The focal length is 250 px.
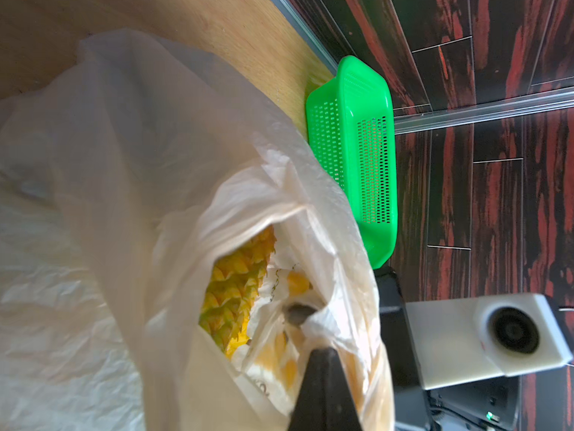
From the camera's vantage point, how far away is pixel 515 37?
410mm

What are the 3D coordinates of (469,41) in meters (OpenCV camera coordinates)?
(0.342, -0.307, 0.438)

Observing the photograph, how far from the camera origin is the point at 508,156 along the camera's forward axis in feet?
1.942

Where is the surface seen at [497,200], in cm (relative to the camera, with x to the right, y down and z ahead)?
(54.9, -3.7, 59.8)

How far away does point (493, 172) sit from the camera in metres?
0.608

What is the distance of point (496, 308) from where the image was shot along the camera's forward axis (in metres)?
0.131

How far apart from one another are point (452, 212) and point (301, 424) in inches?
29.85

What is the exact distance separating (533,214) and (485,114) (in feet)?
0.893

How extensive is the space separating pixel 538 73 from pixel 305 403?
752mm

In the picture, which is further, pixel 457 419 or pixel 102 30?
pixel 102 30

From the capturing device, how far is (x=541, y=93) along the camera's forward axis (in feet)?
1.763

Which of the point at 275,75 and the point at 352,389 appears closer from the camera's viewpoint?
the point at 352,389

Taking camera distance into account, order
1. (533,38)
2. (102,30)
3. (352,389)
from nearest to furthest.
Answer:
(352,389) < (102,30) < (533,38)

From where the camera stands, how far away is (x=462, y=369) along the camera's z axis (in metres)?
0.131

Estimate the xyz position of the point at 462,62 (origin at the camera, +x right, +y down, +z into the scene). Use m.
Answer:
(0.372, -0.301, 0.494)

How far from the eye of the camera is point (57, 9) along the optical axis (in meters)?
0.226

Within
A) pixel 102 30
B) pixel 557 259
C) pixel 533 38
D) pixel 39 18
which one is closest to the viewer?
pixel 39 18

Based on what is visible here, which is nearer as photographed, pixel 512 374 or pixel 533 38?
pixel 512 374

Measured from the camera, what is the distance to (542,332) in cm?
10.9

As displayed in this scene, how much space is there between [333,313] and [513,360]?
3.96 inches

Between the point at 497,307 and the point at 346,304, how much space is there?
0.103 m

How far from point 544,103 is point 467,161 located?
0.200m

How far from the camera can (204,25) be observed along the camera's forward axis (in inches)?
12.66
